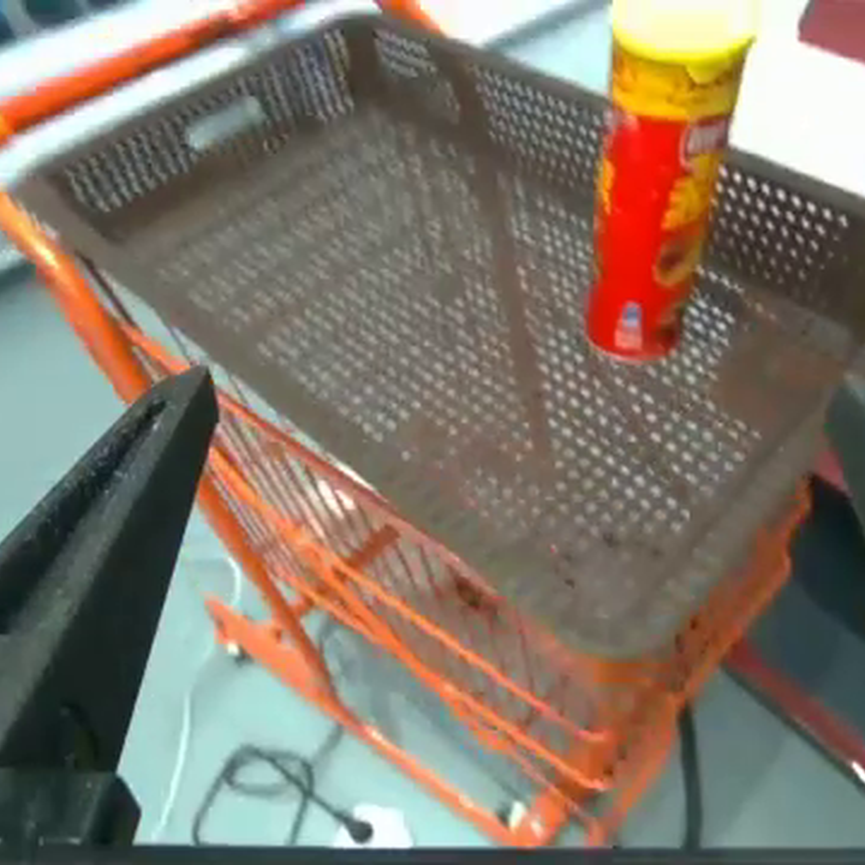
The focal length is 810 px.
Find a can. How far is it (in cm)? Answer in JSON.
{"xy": [681, 37], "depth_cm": 37.1}
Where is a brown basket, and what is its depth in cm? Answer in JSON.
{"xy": [332, 207], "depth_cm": 62.4}
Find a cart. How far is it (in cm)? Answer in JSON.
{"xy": [525, 503], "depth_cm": 48.0}
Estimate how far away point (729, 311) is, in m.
0.55
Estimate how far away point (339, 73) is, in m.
0.67
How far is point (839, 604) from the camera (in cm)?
111.6
